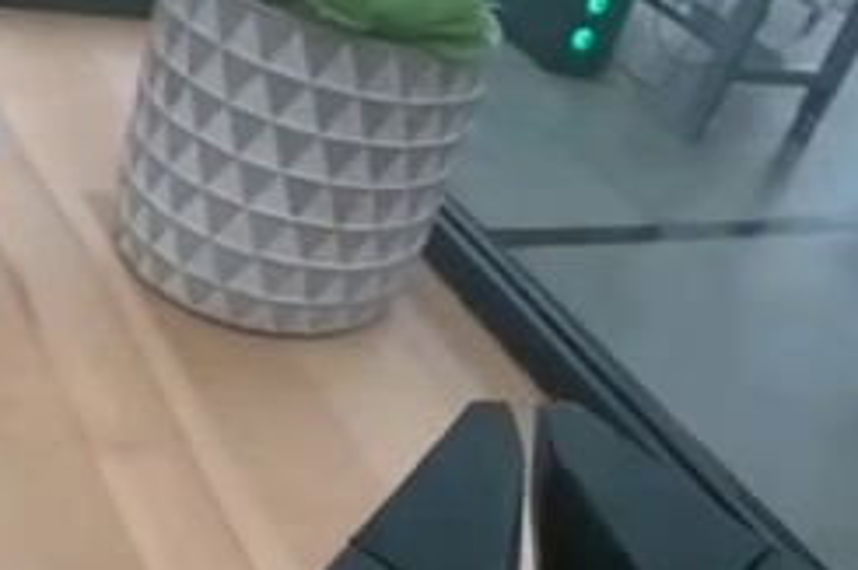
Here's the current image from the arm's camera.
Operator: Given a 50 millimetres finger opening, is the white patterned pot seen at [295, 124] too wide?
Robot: yes
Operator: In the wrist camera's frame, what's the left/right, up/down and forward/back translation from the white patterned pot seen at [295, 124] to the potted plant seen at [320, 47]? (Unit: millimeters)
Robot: right by 10 millimetres, up by 25 millimetres, back by 12 millimetres
